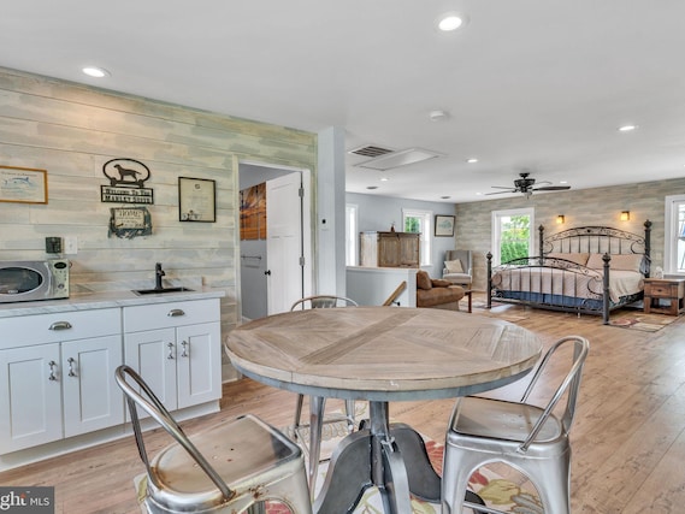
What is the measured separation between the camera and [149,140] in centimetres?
300

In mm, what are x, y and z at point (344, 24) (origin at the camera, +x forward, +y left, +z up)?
(1979, -15, 1215)

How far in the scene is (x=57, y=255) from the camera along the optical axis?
8.73 ft

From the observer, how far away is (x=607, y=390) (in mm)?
3049

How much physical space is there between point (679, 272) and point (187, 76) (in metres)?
8.14

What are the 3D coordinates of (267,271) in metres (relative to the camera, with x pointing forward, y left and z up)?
(4.61, 0.90, -0.17)

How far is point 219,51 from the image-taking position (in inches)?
89.2

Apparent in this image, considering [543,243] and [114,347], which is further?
[543,243]

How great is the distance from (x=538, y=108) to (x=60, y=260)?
3759mm

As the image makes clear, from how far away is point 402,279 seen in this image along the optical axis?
4.41 m

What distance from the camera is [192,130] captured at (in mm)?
3182

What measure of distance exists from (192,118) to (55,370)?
6.78 feet

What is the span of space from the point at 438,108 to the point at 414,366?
8.72 feet

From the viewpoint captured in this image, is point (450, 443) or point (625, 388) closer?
point (450, 443)

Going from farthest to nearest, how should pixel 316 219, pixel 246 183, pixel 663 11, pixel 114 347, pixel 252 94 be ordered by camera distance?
pixel 246 183 > pixel 316 219 > pixel 252 94 > pixel 114 347 > pixel 663 11

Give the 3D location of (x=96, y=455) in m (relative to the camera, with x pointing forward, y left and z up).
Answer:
(2.29, 1.44, -1.17)

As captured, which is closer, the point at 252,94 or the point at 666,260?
the point at 252,94

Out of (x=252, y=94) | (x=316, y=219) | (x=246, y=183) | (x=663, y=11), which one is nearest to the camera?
(x=663, y=11)

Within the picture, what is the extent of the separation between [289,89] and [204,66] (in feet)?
1.96

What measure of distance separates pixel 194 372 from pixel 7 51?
7.40 feet

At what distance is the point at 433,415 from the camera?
265 centimetres

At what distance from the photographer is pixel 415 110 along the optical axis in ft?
10.5

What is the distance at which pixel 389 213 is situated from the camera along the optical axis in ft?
28.6
